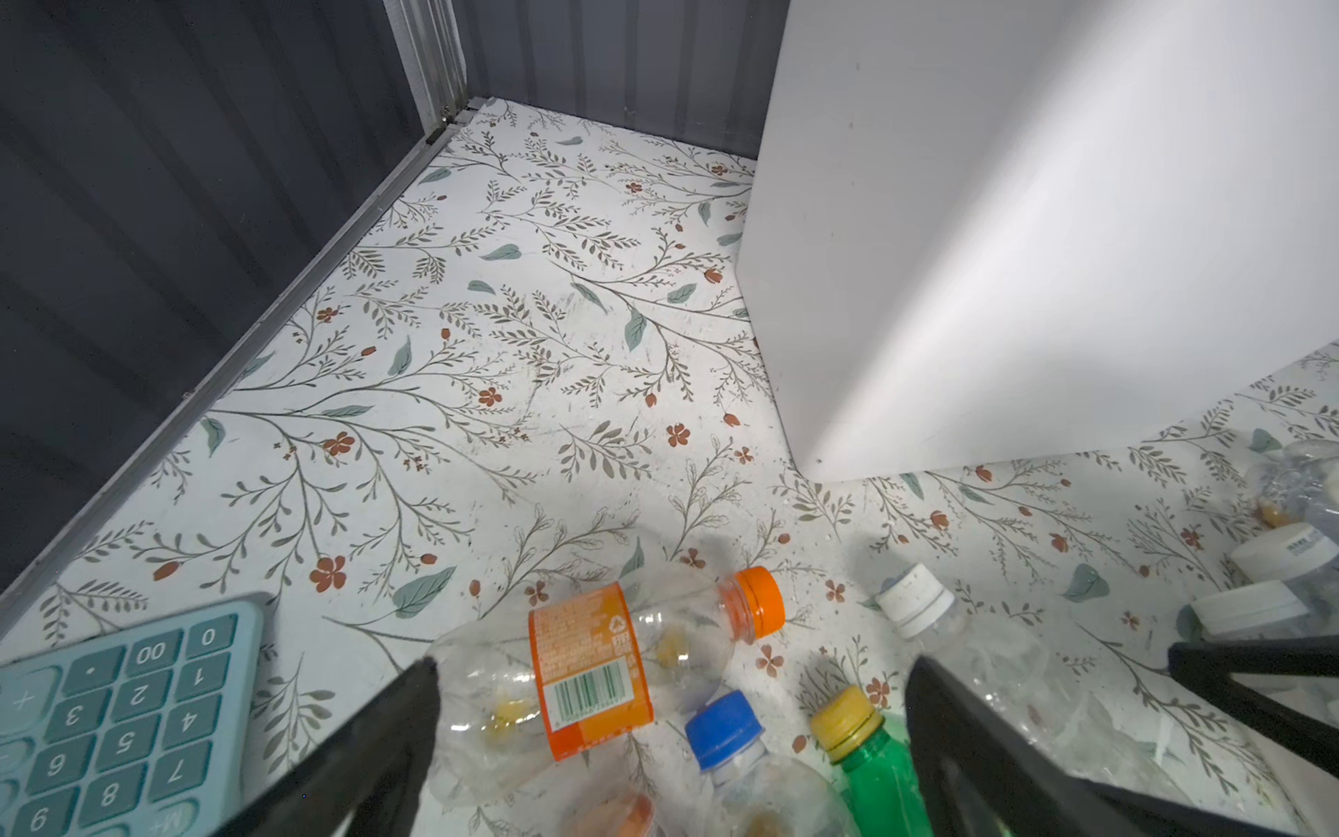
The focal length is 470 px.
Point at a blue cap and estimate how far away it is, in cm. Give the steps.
Pixel: (722, 730)
Endpoints: (691, 748), (753, 711)
Apparent size = √((753 - 691)² + (748 - 711)²) = 72 px
Physical size ≈ 2.9 cm
Depth = focal length × physical size / apparent size = 470 × 2.9 / 72 = 18.9 cm
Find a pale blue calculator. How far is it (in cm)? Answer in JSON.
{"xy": [123, 710], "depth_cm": 19.7}
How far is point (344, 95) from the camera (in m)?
0.424
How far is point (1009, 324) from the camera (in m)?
0.187
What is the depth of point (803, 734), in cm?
23.4
